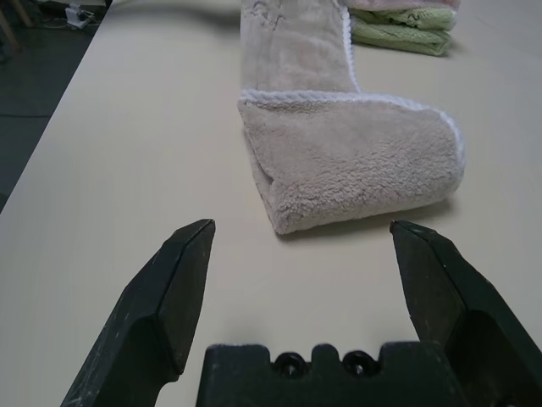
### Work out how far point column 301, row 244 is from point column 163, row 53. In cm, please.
27.0 cm

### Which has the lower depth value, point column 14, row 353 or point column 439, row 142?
Point column 14, row 353

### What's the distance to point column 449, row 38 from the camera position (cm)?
42.6 cm

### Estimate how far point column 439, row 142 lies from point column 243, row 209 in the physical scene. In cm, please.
13.3 cm

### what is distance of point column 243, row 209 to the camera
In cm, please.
21.9 cm

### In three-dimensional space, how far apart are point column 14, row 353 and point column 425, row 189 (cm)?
23.3 cm

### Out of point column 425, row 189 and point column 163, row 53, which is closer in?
Point column 425, row 189

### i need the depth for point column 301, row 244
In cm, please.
20.4 cm

